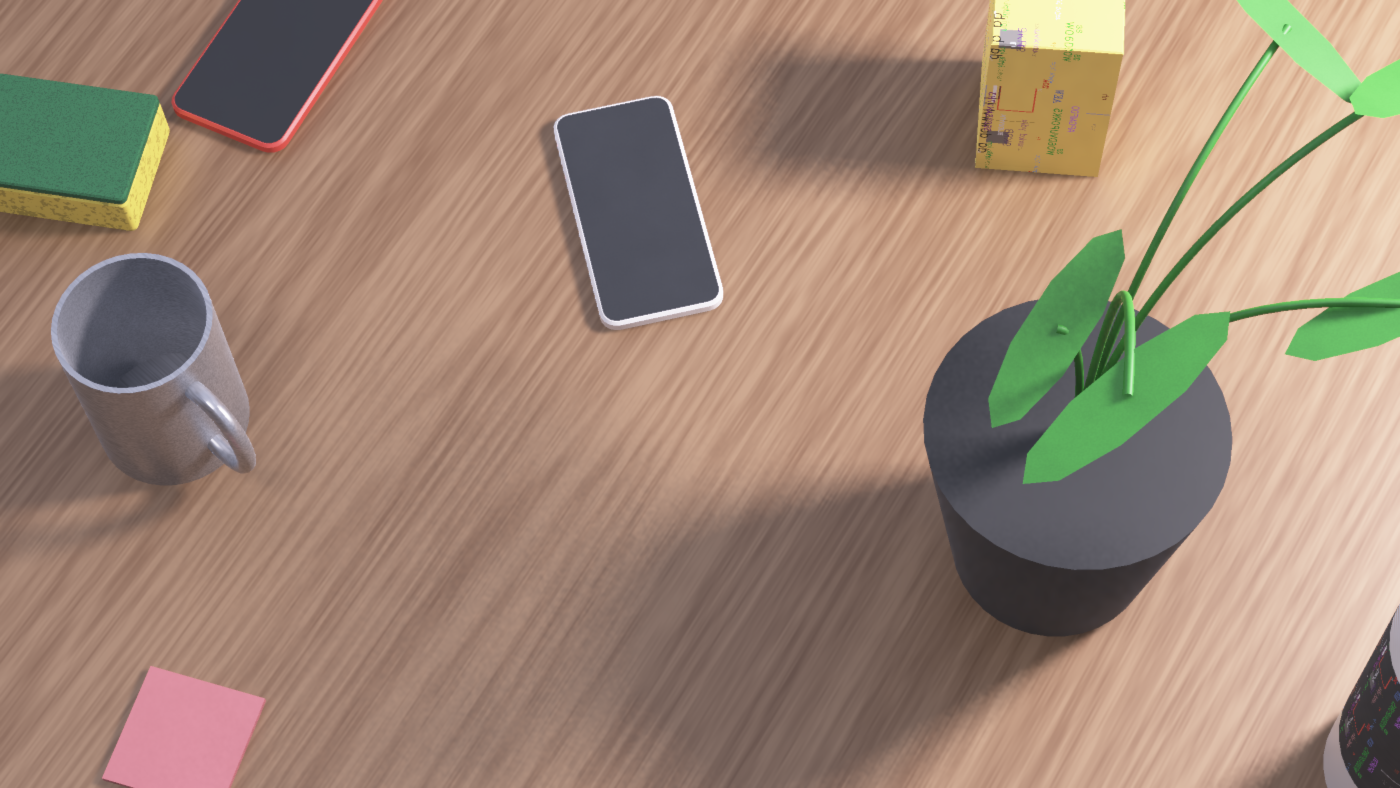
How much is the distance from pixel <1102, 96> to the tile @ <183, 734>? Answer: 0.59 metres
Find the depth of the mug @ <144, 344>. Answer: 1.39 metres
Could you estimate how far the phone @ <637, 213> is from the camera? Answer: 1.43 metres
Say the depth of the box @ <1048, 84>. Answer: 1.37 metres
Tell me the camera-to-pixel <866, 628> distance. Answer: 1.32 metres
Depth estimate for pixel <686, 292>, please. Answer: 1.41 metres
